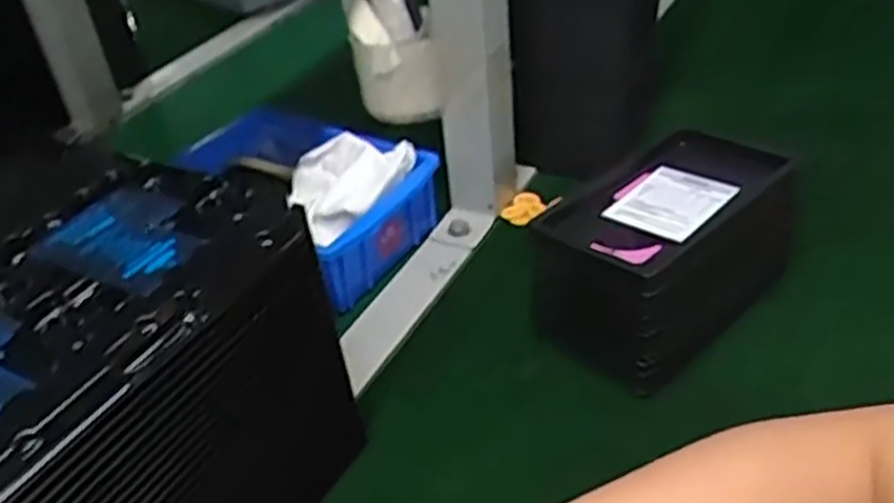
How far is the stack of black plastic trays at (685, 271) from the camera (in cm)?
55.0
